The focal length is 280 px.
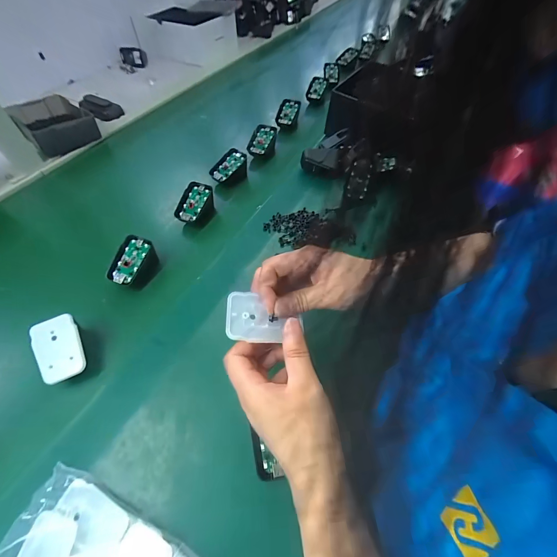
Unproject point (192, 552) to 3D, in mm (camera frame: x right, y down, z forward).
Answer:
(-71, 227, 230)

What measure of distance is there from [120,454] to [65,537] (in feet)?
0.207

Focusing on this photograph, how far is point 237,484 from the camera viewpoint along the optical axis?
273mm

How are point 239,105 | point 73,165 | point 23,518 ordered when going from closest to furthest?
point 23,518 < point 73,165 < point 239,105

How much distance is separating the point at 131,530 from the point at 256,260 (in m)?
0.318

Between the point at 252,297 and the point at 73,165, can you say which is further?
the point at 73,165

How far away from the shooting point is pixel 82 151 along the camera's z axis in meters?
0.546

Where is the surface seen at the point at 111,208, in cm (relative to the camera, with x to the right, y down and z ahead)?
(-39.6, -16.4, 65.7)

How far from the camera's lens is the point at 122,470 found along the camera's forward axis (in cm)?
26.4

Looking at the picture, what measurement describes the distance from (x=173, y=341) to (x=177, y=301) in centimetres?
5.9

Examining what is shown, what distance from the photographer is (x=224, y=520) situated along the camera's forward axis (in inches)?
9.85

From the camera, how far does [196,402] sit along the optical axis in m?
0.316

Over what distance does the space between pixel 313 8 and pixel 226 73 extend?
678mm

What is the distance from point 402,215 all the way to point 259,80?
34.58 inches

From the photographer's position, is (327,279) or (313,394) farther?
(327,279)

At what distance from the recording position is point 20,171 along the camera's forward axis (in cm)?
50.5

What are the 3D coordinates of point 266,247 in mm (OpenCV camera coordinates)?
(-19, -47, 425)

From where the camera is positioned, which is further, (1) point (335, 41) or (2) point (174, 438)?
(1) point (335, 41)

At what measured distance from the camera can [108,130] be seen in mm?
626

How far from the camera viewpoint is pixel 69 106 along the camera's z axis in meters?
0.601

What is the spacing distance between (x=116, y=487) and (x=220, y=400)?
11.7 centimetres

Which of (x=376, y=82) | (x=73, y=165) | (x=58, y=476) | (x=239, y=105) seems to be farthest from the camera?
(x=239, y=105)

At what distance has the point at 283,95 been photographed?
1247mm
